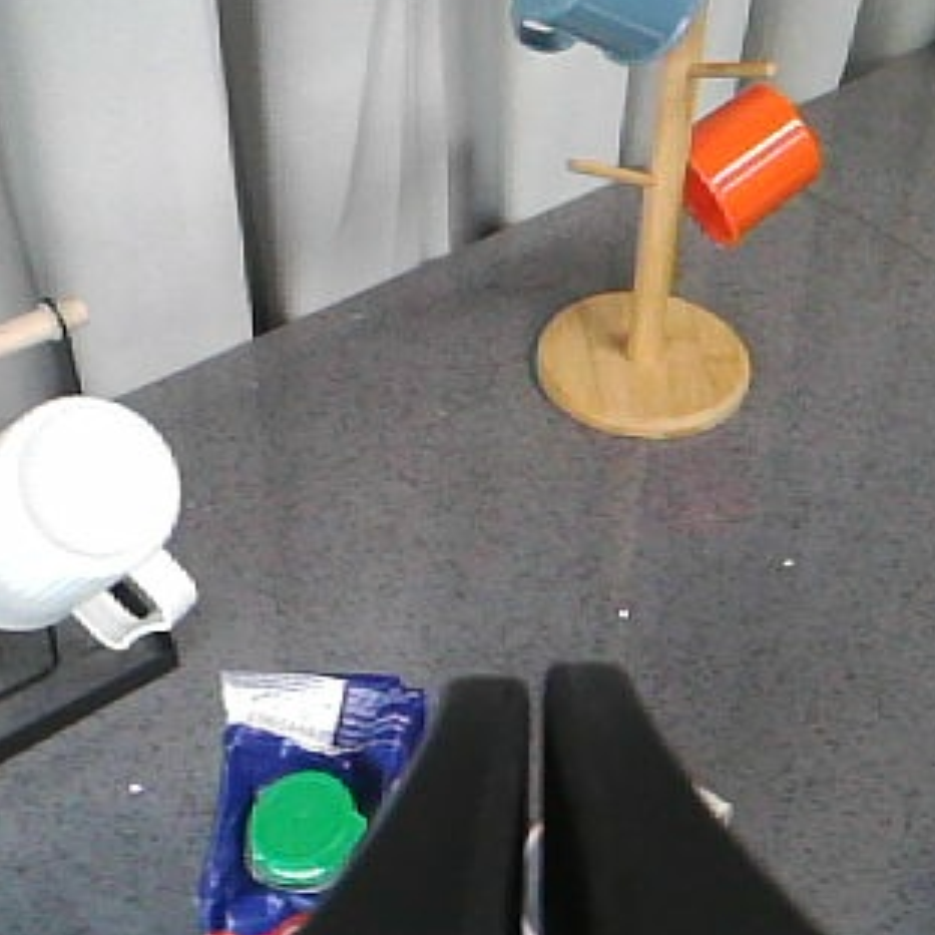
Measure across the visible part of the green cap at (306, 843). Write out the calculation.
Actual size ≈ 3.4 cm
Edge pixels: (306, 771), (306, 888)
Size in pixels = 888 − 771 = 117 px
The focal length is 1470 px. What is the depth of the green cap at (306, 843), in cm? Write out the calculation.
Depth = focal length × actual size / size in pixels = 1470 × 3.4 / 117 = 42.7 cm
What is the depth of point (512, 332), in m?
0.92
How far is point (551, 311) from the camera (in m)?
0.94
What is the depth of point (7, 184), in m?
0.77
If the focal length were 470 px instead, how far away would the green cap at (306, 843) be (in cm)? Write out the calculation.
Depth = focal length × actual size / size in pixels = 470 × 3.4 / 117 = 13.7 cm
